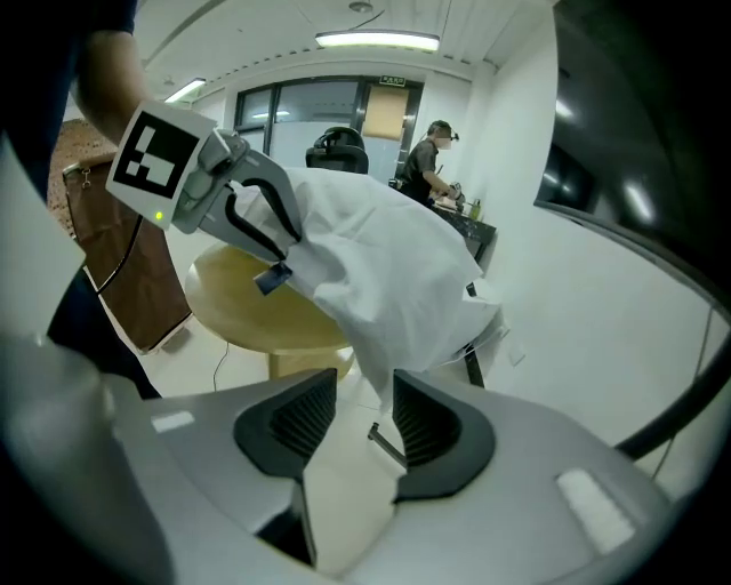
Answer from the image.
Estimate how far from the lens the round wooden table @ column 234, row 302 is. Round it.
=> 10 in
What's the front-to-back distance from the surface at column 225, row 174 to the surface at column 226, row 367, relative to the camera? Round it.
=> 25 in
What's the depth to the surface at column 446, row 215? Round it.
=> 45 in
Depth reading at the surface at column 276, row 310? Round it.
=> 10 in
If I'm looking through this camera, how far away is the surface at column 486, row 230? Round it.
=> 44 in
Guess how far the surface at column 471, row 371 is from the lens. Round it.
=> 39 in
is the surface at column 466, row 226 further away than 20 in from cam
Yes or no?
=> yes
